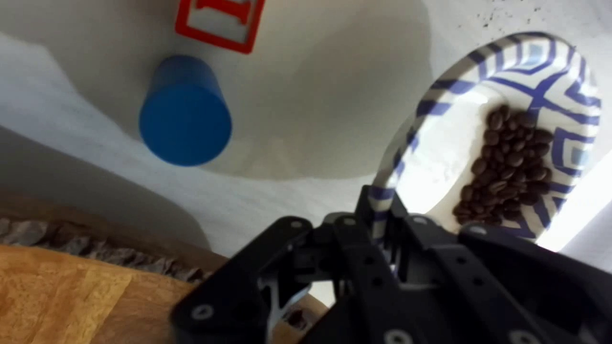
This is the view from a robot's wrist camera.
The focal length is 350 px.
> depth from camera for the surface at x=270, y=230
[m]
Approx. 0.122 metres.
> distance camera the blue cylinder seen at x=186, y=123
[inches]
Approx. 4.5 inches.
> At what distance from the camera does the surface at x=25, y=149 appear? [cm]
Approx. 15.9 centimetres.
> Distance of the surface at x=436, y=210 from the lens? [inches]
Approx. 8.5 inches.
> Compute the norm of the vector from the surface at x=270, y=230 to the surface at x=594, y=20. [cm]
Approx. 25.6 centimetres.
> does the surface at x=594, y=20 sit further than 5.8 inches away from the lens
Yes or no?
Yes.
